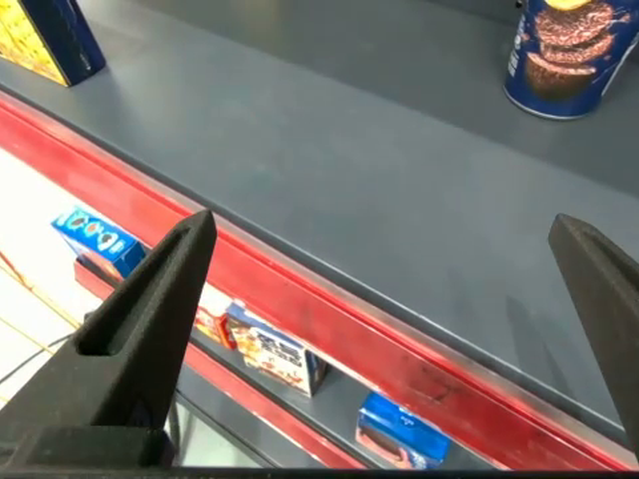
How far away does the point at 602,439 sit from the point where this was shot?
Roughly 0.180 m.
Can you tell how far the point at 40,23 is from the camera?
Somewhere near 0.299 m.
Estimate how far from the lens the point at 463,334 is.
It's roughly 0.207 m from the lens.
Which is closer to where the photo was taken from, the point at 129,93 or the point at 565,200?
The point at 565,200, I think.
Need depth of the point at 77,153 from the camera.
It's 0.296 m away.
what is distance of the point at 617,44 to the camera
0.248 m from the camera.
Work out how far the point at 602,439 is from the point at 40,23.
I get 0.399 m.
